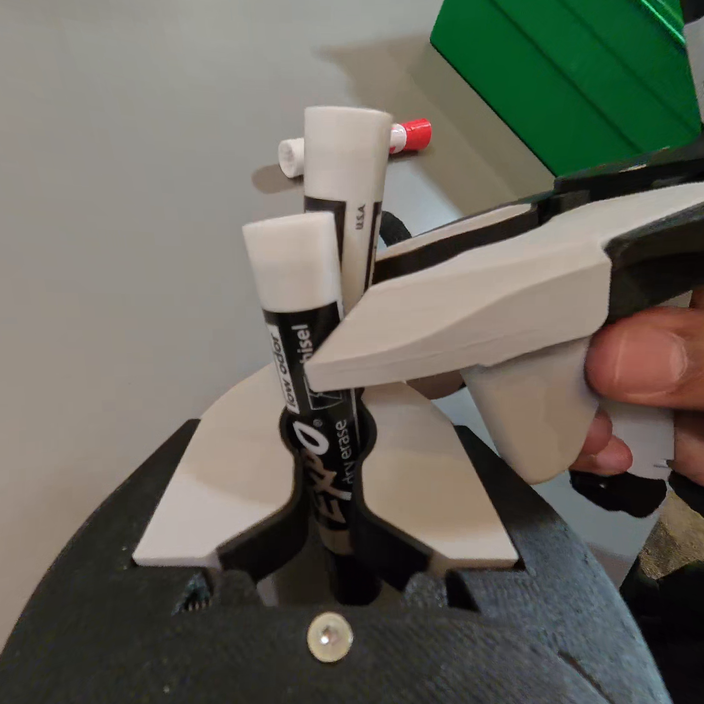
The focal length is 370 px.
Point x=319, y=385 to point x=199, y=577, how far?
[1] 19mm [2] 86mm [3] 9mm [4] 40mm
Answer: 4
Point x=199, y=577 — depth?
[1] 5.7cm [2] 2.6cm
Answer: 1
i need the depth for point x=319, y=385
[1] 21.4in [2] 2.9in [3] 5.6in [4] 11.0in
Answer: 2
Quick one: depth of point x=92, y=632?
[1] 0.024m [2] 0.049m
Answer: 2
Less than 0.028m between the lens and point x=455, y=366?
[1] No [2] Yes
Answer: 1
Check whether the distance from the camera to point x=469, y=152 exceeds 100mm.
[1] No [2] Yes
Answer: 2
